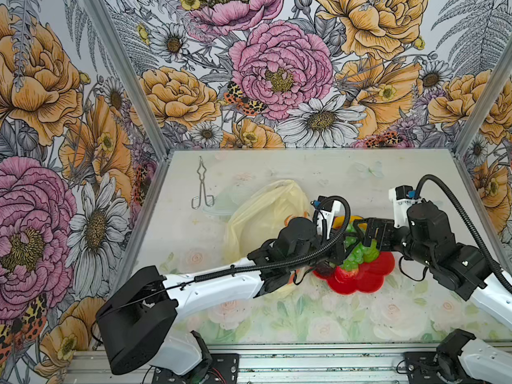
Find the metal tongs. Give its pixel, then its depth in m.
(201, 170), 1.179 m
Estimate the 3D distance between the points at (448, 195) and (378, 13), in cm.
62.9
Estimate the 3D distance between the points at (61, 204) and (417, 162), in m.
1.16
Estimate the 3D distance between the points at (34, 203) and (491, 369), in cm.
97.6
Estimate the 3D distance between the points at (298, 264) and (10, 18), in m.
0.75
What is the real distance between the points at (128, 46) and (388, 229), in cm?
92.2
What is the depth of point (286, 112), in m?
1.15
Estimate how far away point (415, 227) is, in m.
0.57
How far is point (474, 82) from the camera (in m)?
1.06
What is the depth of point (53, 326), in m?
0.72
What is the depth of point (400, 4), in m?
0.87
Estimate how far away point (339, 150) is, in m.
1.28
